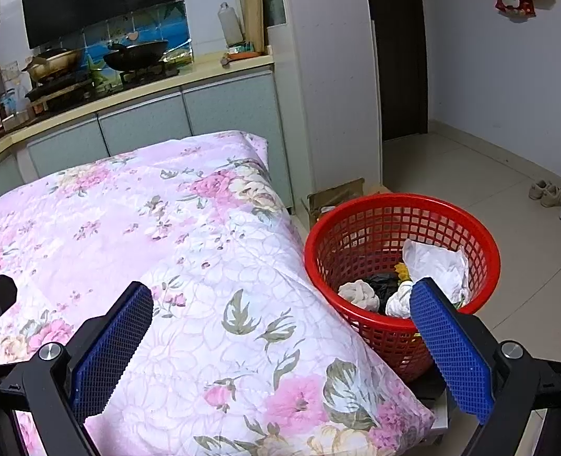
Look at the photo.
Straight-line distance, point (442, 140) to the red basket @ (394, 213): 2081 millimetres.
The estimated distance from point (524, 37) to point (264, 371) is 2000 millimetres.
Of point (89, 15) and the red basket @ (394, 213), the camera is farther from point (89, 15).
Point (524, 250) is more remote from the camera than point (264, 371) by 873 millimetres.
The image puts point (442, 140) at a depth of 2088 millimetres.
